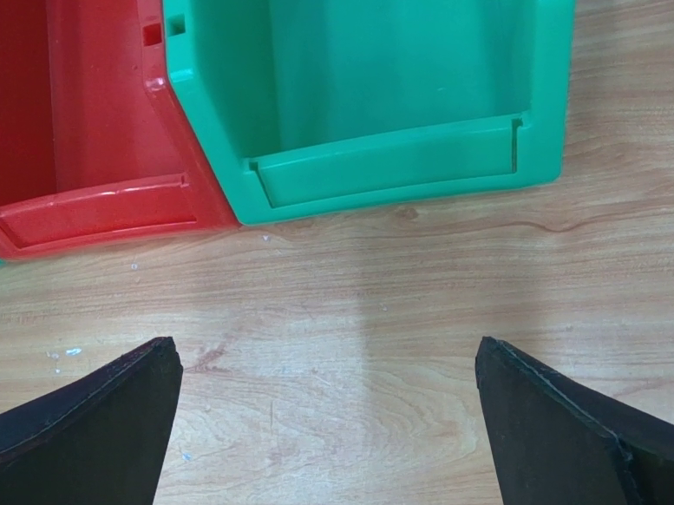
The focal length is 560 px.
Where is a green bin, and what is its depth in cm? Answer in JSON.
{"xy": [372, 90], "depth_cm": 24.0}
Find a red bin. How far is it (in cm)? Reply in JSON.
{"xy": [41, 134], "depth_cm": 27.6}
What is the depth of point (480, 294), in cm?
22.6
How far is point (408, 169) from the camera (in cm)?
19.6
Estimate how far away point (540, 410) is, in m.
0.10
